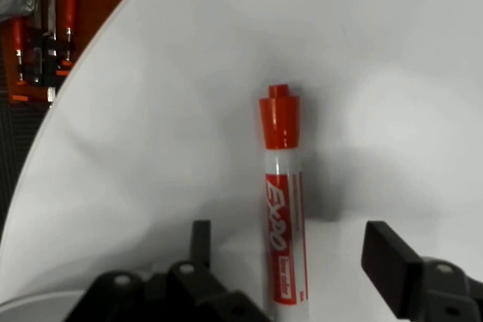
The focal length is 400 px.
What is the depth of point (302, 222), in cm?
19.7
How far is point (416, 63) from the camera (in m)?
0.184
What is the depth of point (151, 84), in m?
0.183
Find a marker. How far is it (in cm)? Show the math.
Pixel: (279, 105)
Endpoints: (267, 205), (302, 203)
Size in pixels = √((302 − 267)² + (205 − 203)²) = 35 px
True size ≈ 1.7 cm
Distance from the camera = focal length × true size / size in pixels = 400 × 1.7 / 35 = 19.4 cm
